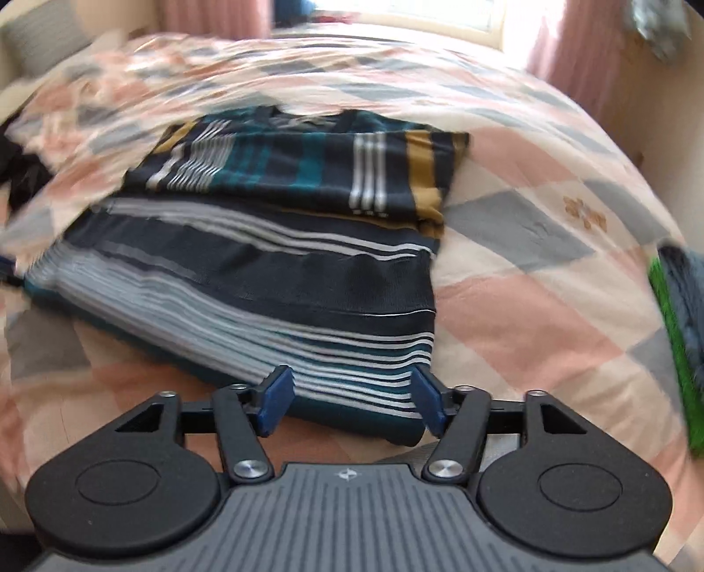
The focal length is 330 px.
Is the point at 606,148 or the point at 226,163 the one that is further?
the point at 606,148

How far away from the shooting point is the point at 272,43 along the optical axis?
0.890m

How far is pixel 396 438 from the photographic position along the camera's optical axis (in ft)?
0.670

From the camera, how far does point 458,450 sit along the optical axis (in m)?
0.064

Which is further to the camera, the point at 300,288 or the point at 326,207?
the point at 326,207

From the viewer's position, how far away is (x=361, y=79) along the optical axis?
0.668m

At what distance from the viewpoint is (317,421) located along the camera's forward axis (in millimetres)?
212

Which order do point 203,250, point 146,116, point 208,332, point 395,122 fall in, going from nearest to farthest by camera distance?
point 208,332, point 203,250, point 395,122, point 146,116

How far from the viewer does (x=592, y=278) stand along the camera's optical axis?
0.310 meters

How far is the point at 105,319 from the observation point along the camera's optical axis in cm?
23.3

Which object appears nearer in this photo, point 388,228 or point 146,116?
point 388,228

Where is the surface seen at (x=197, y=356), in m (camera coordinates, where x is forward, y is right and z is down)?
(0.223, -0.113, 0.042)

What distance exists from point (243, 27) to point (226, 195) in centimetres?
173.7

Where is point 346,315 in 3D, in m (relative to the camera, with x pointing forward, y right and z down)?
(0.257, -0.003, 0.012)

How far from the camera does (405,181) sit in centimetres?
37.1

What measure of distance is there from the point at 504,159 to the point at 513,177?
3.5 cm

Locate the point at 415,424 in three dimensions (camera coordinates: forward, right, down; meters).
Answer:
(0.204, 0.043, 0.083)

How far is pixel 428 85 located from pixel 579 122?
0.434 metres

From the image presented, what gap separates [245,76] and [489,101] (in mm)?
611

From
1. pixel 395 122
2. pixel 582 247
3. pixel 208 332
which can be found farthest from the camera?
pixel 395 122

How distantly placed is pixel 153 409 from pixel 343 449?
0.525ft

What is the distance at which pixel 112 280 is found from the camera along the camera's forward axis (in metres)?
0.259

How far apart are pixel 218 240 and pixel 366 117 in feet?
1.011
